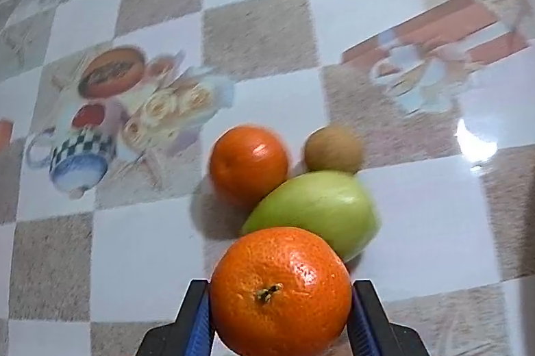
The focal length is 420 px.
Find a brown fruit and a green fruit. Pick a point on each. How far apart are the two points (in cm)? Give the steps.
Brown fruit: at (333, 148), depth ≈ 17.7 cm
Green fruit: at (326, 203), depth ≈ 15.6 cm
Difference in the image plane ≈ 2.3 cm
Depth difference = 17.7 − 15.6 = 2.1 cm
Straight-line distance = √(difference in the image plane² + depth difference²) = √(2.3² + 2.1²) = 3.1 cm
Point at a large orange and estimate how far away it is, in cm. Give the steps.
Pixel: (280, 287)
Edges: (209, 296), (351, 296)
Size in the image = 351 − 209 = 142 px
Physical size ≈ 3.8 cm
Depth = focal length × physical size / size in the image = 420 × 3.8 / 142 = 11.2 cm
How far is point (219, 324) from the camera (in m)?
0.11
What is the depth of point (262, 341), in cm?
10.3
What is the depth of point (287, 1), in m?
0.24
